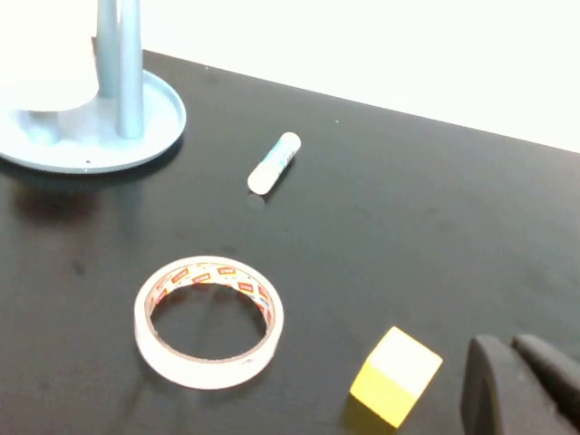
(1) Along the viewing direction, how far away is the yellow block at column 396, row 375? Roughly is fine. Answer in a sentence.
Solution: I'd say 0.30 metres.
